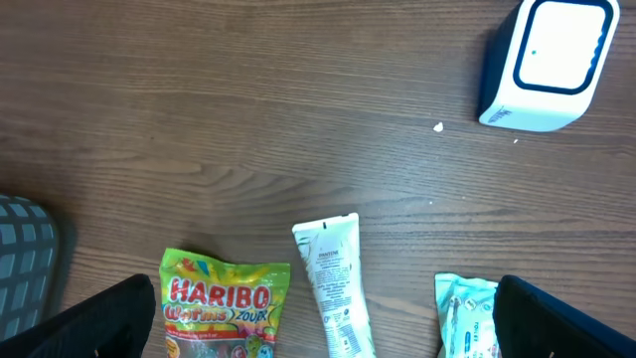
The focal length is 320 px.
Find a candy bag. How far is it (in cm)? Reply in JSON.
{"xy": [222, 297], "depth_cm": 34.8}
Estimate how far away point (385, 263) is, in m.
0.374
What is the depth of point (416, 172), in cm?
38.0
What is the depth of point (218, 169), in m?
0.395
